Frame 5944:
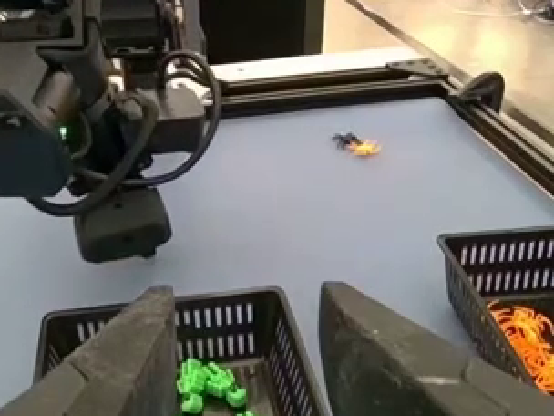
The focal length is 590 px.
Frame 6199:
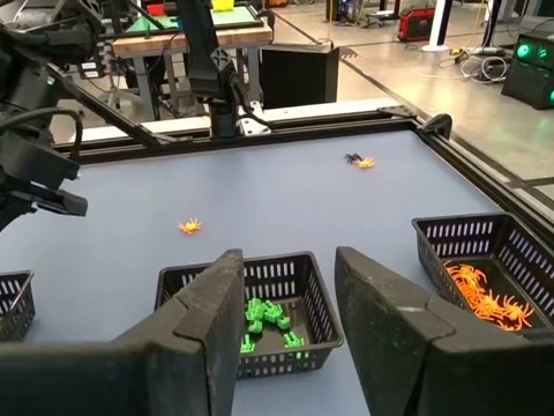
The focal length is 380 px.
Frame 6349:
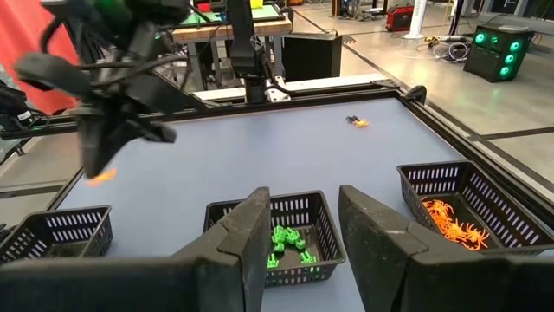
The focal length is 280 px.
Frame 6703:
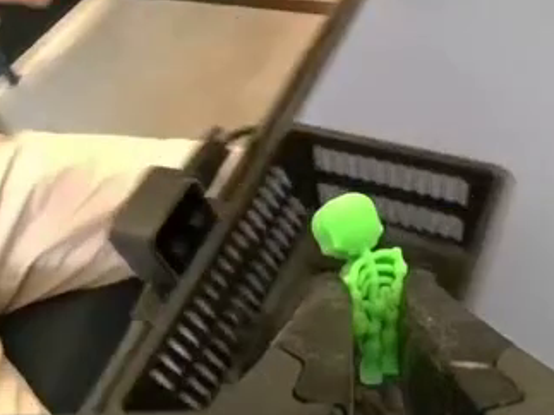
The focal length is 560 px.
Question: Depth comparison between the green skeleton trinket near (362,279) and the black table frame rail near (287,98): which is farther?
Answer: the black table frame rail

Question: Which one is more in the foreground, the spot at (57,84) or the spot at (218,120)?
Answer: the spot at (218,120)

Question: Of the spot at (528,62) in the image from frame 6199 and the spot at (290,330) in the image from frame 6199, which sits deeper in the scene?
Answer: the spot at (528,62) in the image from frame 6199

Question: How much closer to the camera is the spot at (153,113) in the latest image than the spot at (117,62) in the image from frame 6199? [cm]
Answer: 30.0 cm

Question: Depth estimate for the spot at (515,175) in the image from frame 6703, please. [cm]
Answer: 29.0 cm

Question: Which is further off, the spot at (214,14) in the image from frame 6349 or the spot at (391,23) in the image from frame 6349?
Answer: the spot at (391,23) in the image from frame 6349

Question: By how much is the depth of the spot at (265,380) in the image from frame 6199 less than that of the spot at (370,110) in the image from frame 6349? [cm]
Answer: 36.0 cm

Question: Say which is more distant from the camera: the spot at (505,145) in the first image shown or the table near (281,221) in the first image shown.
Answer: the spot at (505,145) in the first image shown

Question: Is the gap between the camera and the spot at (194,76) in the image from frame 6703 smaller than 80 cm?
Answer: no

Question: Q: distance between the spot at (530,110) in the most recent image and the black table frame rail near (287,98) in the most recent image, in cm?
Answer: 15.1 cm

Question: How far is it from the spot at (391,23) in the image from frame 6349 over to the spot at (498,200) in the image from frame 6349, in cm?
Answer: 508.2 cm

